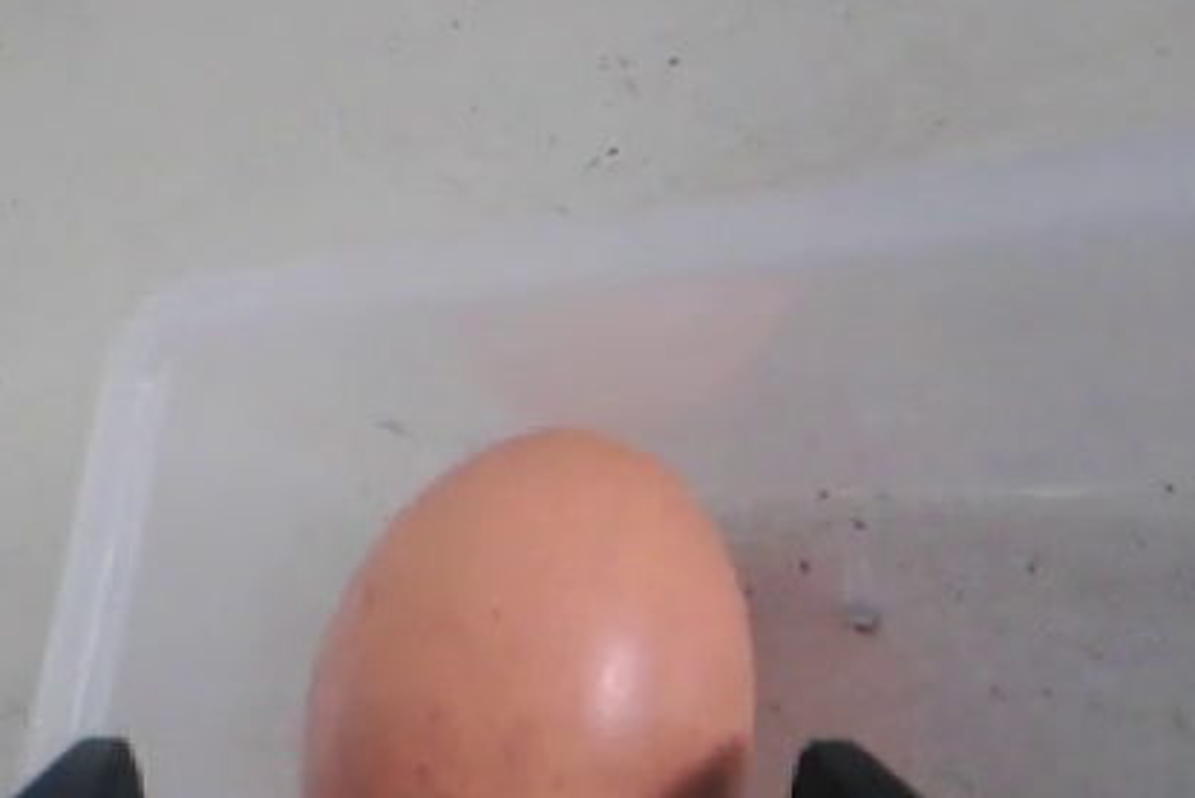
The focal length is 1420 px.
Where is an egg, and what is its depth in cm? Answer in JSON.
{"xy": [525, 733], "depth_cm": 12.0}
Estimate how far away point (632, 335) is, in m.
0.179
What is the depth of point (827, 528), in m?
0.157
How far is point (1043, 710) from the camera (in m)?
0.140
